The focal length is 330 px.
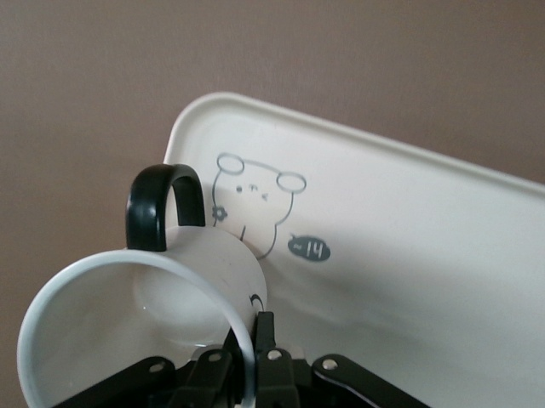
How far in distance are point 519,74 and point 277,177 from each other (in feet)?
0.53

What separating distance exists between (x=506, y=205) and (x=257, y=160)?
16.1 centimetres

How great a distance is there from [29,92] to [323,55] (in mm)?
198

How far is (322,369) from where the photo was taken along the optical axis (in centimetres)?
10.8

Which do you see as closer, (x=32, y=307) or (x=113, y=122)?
(x=32, y=307)

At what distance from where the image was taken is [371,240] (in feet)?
0.71

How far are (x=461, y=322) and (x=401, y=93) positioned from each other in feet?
0.51

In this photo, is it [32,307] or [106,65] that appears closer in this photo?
[32,307]

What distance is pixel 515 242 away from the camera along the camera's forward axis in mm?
209

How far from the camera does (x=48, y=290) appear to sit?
126mm

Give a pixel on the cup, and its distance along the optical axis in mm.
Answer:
[204, 281], 122 mm

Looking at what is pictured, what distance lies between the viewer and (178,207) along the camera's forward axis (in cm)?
16.7

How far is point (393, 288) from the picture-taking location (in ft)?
0.71

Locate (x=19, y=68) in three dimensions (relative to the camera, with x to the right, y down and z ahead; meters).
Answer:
(-0.172, -0.094, 0.220)

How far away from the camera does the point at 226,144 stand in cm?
21.5

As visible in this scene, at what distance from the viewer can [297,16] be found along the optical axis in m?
0.20

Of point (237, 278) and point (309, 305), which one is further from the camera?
point (309, 305)

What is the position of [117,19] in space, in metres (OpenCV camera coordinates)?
(-0.102, -0.123, 0.213)

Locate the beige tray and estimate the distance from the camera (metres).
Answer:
(425, 255), 0.214 metres
